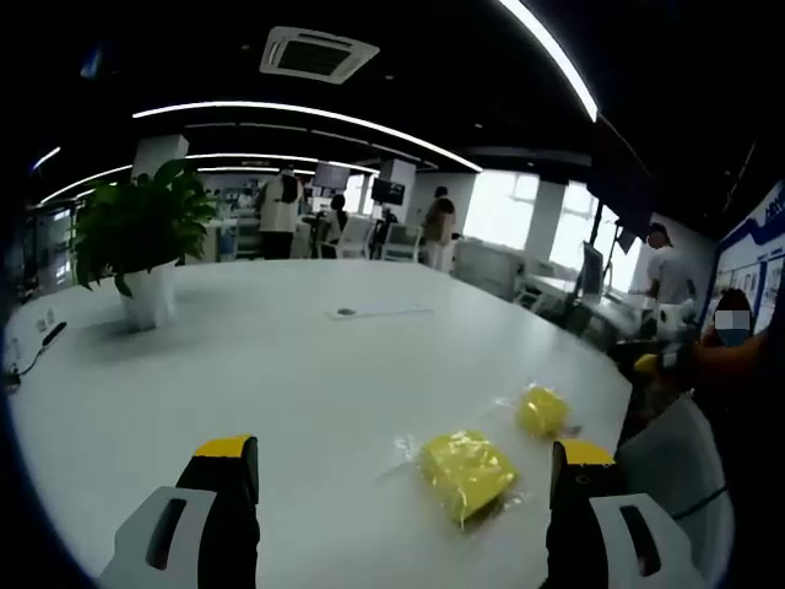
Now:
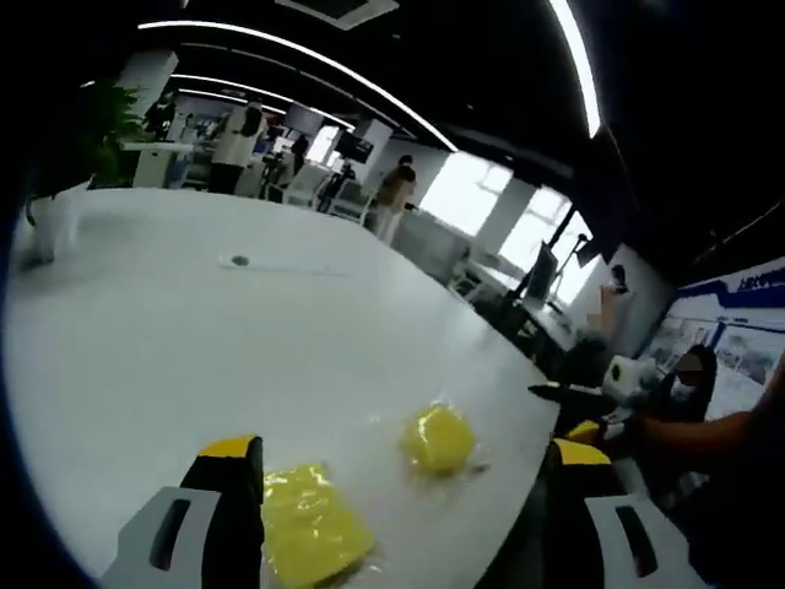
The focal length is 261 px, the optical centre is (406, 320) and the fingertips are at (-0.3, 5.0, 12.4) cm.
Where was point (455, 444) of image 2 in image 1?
[555, 409]
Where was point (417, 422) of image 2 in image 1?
[525, 401]
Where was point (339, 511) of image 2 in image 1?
[494, 451]
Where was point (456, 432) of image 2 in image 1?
[555, 403]
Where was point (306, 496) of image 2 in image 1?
[472, 445]
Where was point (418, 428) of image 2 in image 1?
[528, 404]
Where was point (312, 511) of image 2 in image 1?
[478, 453]
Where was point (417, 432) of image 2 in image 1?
[528, 406]
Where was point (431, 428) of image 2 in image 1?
[537, 402]
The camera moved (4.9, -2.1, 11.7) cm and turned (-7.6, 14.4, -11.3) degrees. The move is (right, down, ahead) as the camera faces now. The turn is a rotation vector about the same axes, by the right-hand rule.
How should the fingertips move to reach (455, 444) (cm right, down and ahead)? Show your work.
In image 1: (555, 409)
Lens distortion: too large to triangulate
Depth ≈ 25.5 cm
Right of the camera ≈ 5.3 cm
Down from the camera ≈ 13.4 cm
Offset = (right, down, depth) - fingertips = (5.3, 13.4, 25.5) - (-0.3, 5.0, 12.4) = (5.6, 8.4, 13.1) cm
Between the fingers? no
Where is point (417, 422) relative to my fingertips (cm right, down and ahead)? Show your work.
In image 1: (525, 401)
Lens distortion: too large to triangulate
Depth ≈ 26.6 cm
Right of the camera ≈ 1.2 cm
Down from the camera ≈ 11.0 cm
Offset = (right, down, depth) - fingertips = (1.2, 11.0, 26.6) - (-0.3, 5.0, 12.4) = (1.5, 6.0, 14.2) cm
Between the fingers? no
